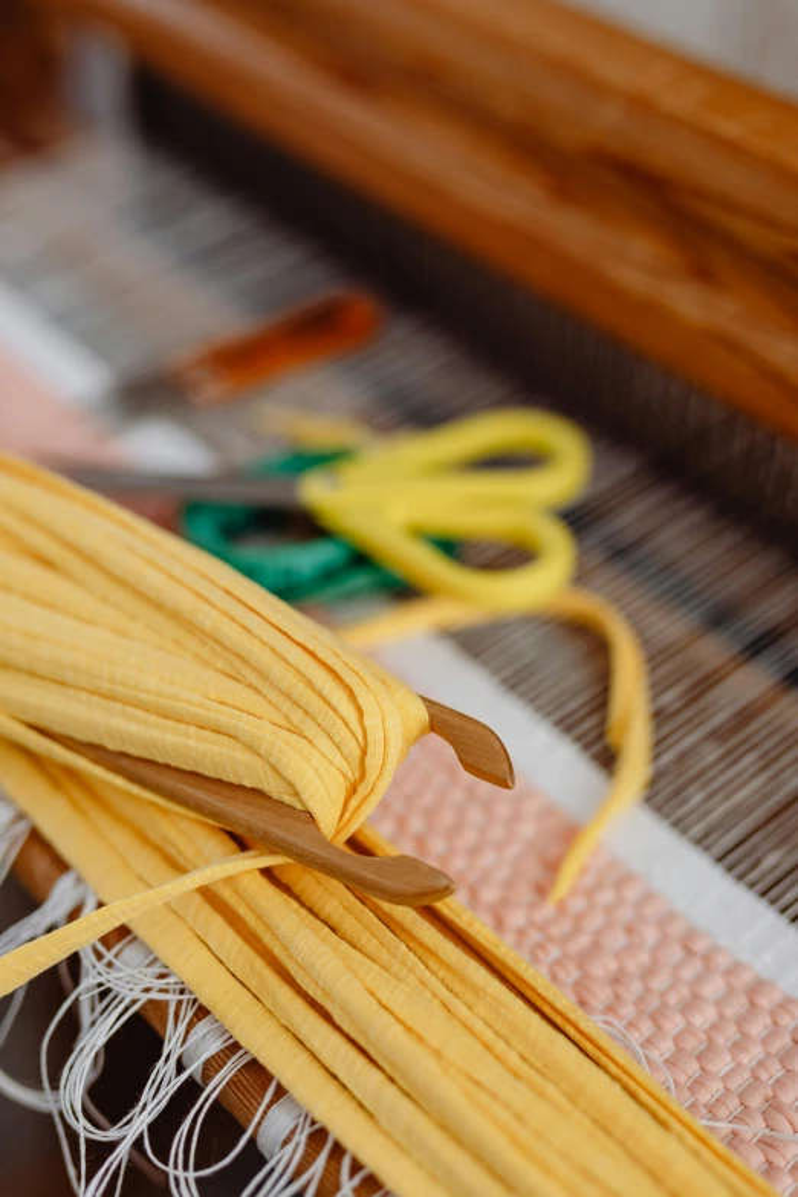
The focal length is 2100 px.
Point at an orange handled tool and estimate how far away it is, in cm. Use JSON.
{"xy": [278, 347], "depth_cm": 69.7}
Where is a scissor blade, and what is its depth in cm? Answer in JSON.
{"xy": [188, 485], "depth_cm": 59.4}
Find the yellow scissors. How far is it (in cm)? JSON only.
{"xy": [431, 500], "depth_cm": 59.9}
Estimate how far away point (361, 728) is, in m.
0.477
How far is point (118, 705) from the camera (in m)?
0.499
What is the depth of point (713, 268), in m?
0.585
